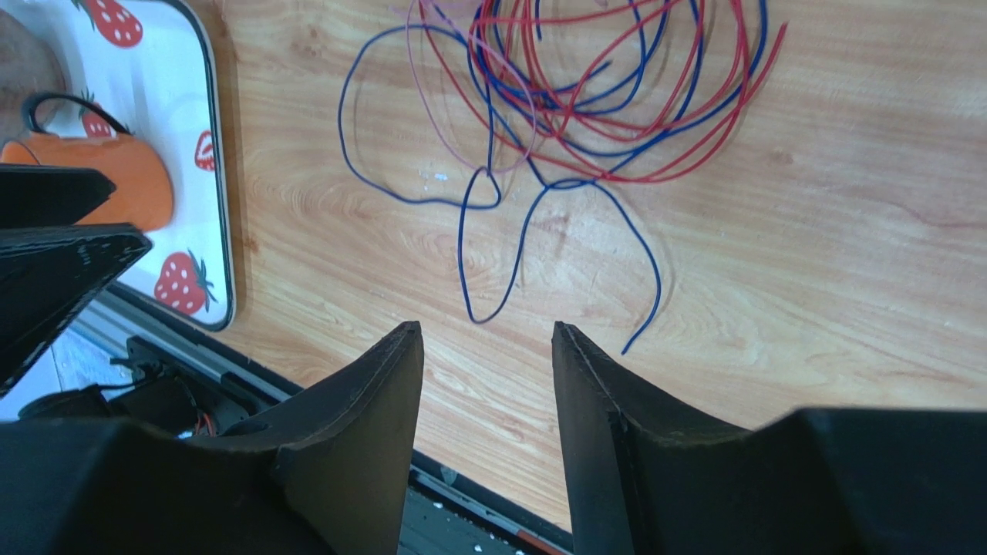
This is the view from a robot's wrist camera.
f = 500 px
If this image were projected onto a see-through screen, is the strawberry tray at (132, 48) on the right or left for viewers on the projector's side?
left

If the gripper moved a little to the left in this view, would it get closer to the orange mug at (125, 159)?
yes

